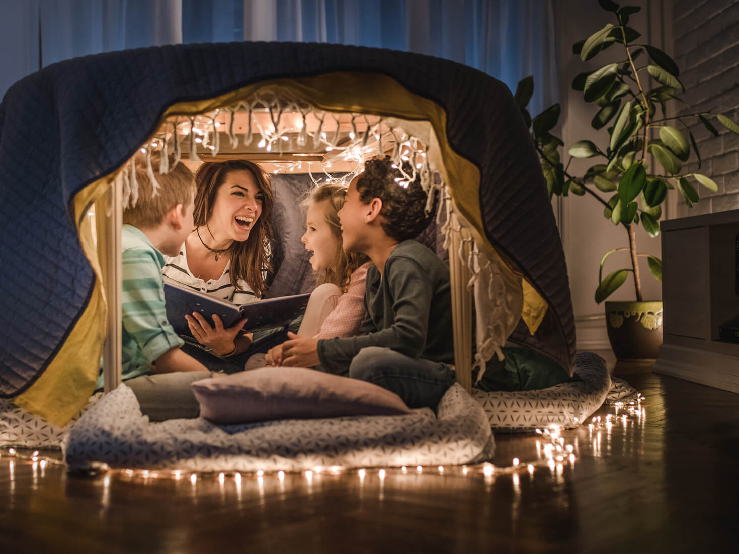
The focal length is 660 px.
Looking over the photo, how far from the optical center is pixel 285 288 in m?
1.92

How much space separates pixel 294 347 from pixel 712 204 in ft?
7.84

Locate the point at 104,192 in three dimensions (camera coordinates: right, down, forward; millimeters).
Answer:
(-566, -181, 1396)

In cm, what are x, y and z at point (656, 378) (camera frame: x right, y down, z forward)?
(106, 38, 249)

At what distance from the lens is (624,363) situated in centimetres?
296

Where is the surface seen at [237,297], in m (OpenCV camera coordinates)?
(-0.38, 0.06, 1.89)

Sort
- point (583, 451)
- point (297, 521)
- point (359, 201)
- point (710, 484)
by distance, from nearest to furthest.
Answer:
point (297, 521) → point (710, 484) → point (583, 451) → point (359, 201)

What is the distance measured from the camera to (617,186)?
9.73 ft

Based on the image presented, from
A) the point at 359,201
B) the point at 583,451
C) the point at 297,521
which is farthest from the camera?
the point at 359,201

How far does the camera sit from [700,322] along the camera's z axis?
8.01 feet

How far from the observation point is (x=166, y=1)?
10.9 feet

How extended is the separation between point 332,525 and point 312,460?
0.93 ft

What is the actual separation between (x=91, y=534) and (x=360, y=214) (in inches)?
43.5

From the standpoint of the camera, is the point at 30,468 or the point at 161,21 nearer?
the point at 30,468

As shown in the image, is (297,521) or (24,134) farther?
(24,134)

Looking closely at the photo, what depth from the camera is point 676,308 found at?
2.59 meters

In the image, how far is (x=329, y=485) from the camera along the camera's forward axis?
1160 mm

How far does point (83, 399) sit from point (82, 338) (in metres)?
0.13

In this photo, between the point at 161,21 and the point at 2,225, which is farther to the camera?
the point at 161,21

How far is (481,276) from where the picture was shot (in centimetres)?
154

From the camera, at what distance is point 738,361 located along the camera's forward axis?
2211 mm

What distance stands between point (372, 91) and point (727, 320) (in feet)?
5.61

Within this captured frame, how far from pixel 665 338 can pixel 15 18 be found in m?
3.58
